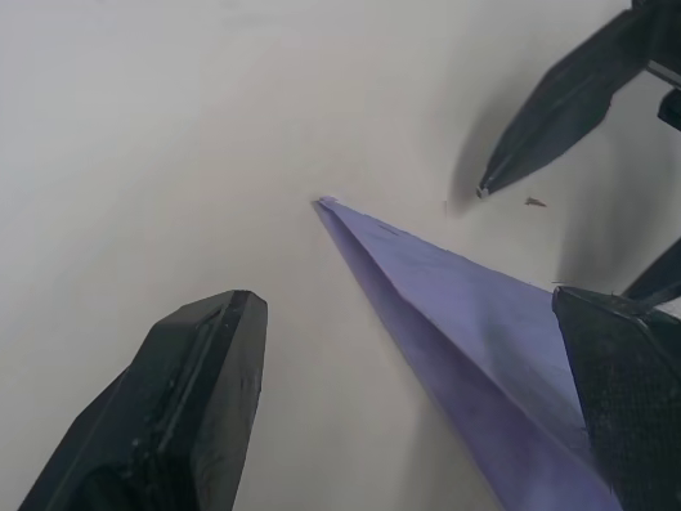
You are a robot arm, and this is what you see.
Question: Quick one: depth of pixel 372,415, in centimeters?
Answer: Roughly 11.7 centimeters

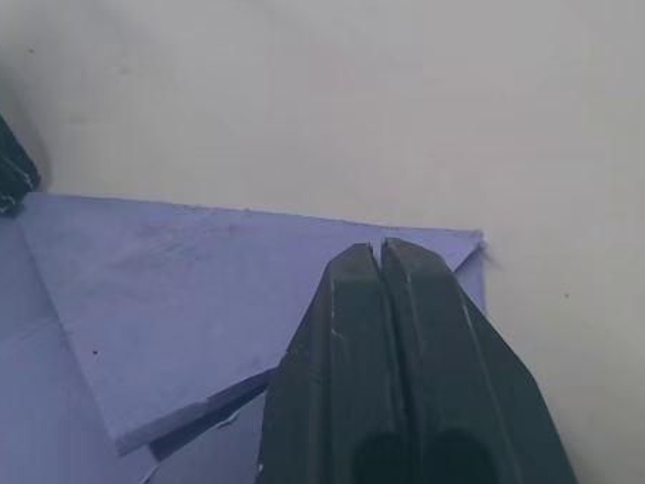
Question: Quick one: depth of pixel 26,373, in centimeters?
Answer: Roughly 9.7 centimeters

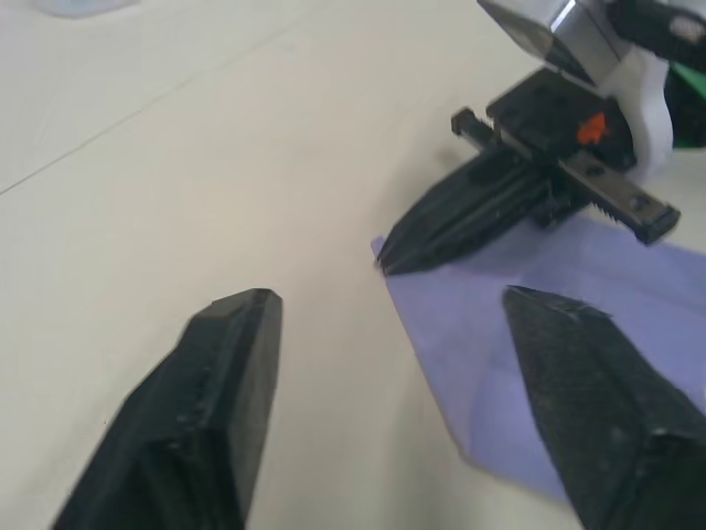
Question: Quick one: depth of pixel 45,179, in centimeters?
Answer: Roughly 21.1 centimeters

